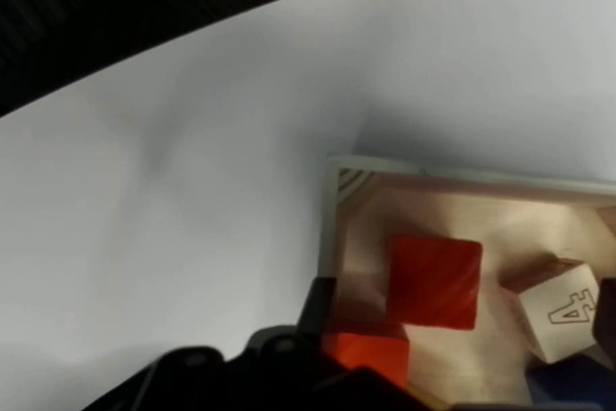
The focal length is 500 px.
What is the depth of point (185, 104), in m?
0.220
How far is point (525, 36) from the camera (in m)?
0.222
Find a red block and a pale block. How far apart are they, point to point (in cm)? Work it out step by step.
Red block: at (435, 263), depth ≈ 17.8 cm
Pale block: at (552, 293), depth ≈ 19.2 cm
Difference across the image ≈ 4.9 cm
Depth difference = 19.2 − 17.8 = 1.4 cm
Total distance = √(difference across the image² + depth difference²) = √(4.9² + 1.4²) = 5.1 cm
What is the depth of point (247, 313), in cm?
22.2
